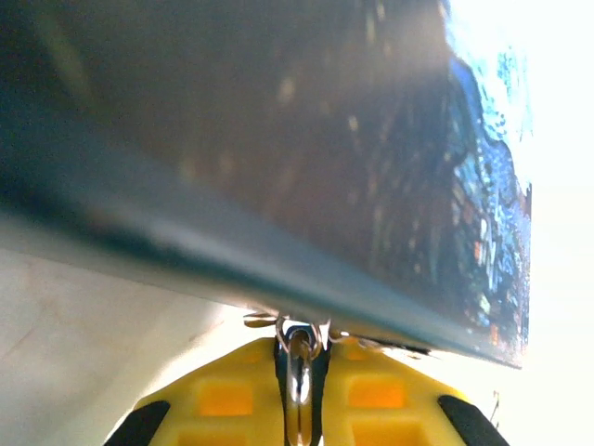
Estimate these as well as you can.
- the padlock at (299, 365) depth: 7 cm
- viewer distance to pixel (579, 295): 47 cm
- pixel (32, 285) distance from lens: 7 cm
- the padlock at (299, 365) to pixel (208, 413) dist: 2 cm
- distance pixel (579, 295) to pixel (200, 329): 54 cm
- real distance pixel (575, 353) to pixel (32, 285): 60 cm
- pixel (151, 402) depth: 6 cm
